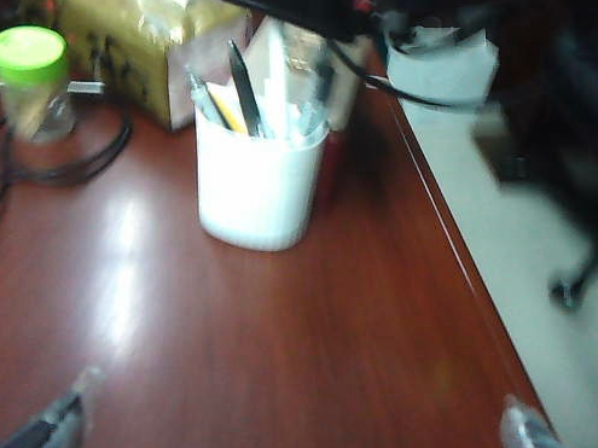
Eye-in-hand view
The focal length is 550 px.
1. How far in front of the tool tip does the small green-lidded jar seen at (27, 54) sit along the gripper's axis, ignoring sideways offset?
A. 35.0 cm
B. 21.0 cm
A
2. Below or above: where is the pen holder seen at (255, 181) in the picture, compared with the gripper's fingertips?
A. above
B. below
A
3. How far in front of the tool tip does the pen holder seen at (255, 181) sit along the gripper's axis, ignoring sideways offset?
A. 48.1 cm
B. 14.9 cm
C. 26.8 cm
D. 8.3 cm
C
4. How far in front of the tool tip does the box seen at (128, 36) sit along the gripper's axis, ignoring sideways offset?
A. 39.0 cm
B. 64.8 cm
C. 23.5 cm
A
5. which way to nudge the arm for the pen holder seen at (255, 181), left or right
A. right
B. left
B
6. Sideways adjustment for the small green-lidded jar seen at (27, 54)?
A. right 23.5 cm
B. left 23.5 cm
B
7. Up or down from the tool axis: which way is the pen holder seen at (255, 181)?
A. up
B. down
B
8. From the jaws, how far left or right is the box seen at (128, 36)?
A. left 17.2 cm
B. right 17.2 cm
A
